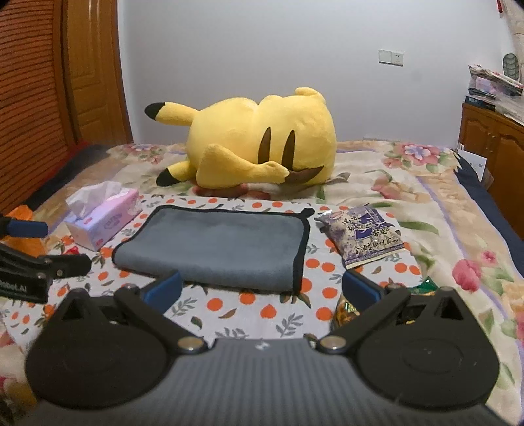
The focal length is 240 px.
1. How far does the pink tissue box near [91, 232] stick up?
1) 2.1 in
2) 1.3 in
1) 2.1 in
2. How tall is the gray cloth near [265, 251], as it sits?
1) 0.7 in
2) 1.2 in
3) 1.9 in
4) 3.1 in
2) 1.2 in
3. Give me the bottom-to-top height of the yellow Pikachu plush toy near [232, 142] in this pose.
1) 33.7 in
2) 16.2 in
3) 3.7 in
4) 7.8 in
4) 7.8 in
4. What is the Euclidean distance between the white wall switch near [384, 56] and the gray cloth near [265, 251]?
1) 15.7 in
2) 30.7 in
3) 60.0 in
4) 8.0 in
3) 60.0 in
